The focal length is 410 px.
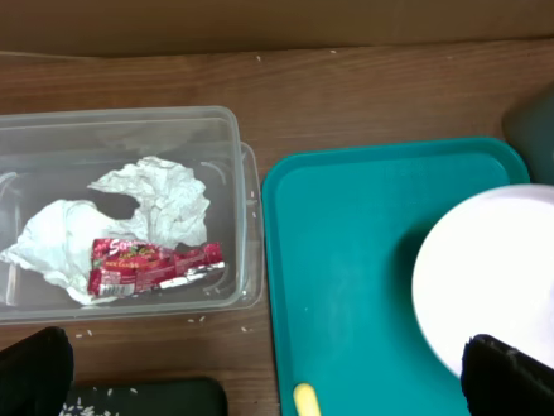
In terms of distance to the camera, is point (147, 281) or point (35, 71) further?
point (35, 71)

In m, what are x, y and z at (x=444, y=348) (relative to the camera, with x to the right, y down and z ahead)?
(0.151, 0.126, 0.371)

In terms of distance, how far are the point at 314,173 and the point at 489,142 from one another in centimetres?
20.7

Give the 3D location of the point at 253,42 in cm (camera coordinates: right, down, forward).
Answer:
(-3.0, -20.6, 50.7)

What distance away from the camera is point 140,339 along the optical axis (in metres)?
0.433

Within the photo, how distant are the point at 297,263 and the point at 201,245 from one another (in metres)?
0.107

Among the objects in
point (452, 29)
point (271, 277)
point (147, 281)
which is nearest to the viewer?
point (147, 281)

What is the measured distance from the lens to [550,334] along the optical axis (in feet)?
1.312

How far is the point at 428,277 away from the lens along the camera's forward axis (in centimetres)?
38.7

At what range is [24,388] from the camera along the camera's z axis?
77 millimetres

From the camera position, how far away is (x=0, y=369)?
0.232 ft

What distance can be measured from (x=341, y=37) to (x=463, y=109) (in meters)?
0.175

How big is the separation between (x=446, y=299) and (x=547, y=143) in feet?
0.683

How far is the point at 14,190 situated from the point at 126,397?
0.867 ft

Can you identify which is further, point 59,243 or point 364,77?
point 364,77

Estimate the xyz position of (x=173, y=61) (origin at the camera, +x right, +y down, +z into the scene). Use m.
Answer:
(-0.131, -0.185, 0.514)

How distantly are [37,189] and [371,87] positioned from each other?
0.416m

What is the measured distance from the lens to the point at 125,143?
1.426 ft

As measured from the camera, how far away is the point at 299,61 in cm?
51.7

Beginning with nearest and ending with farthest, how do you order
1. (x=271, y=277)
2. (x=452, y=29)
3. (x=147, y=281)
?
(x=147, y=281) → (x=271, y=277) → (x=452, y=29)

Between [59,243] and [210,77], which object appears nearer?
[59,243]

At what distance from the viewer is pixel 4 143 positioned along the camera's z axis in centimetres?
41.1

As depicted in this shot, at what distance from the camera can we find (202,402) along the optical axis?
0.415 m
